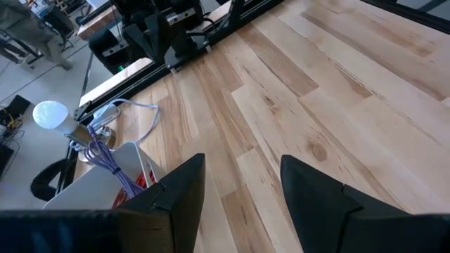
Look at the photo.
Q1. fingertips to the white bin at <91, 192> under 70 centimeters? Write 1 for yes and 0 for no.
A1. 1

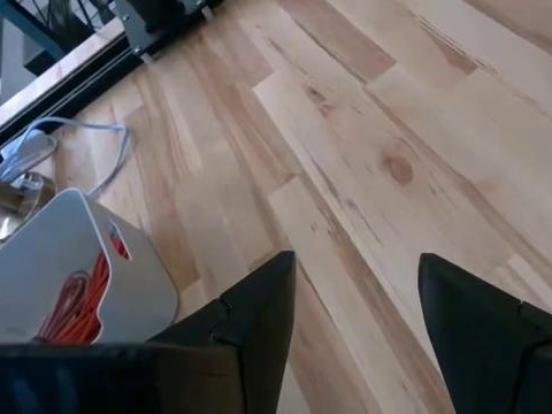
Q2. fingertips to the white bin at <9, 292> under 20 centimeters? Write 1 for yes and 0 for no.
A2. 0

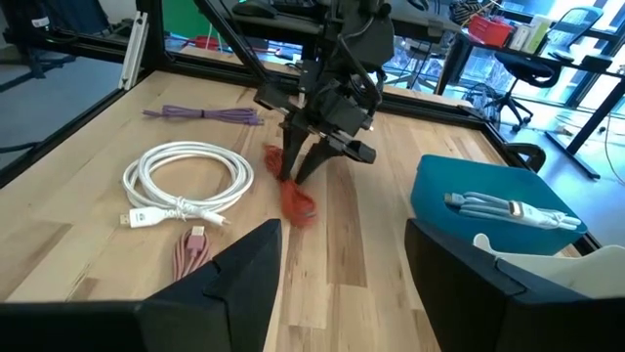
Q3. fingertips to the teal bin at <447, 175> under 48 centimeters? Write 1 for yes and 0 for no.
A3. 1

